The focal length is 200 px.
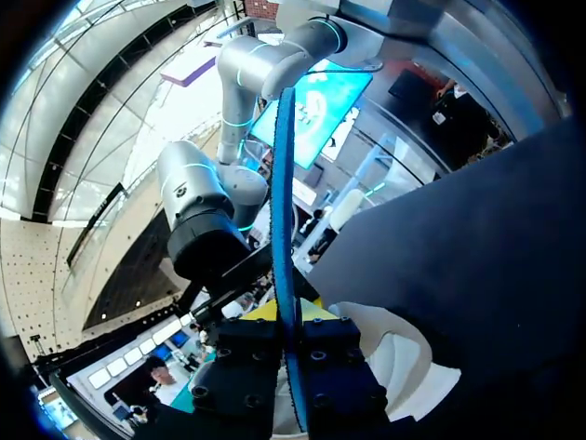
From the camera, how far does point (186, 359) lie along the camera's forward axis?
3.841 meters

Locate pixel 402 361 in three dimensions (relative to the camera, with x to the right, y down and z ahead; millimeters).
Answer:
(68, 86, 84)

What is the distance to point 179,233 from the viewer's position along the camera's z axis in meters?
0.175

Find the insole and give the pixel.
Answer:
(284, 229)

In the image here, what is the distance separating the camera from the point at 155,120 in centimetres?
376.2

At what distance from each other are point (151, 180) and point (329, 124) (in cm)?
504.2

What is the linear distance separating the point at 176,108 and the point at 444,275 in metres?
5.447

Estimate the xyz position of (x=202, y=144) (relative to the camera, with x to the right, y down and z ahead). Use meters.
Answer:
(-2.614, -2.199, 4.983)

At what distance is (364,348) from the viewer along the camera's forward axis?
92 mm

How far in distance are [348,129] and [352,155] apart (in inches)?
27.83

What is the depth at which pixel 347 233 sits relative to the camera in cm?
81.8

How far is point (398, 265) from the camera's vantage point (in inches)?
11.75

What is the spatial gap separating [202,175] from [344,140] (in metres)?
3.976

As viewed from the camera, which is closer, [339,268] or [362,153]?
[339,268]

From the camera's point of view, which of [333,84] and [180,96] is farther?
[180,96]

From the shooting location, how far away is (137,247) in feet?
14.745

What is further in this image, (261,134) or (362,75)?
(261,134)

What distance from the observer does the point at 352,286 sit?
1.345ft
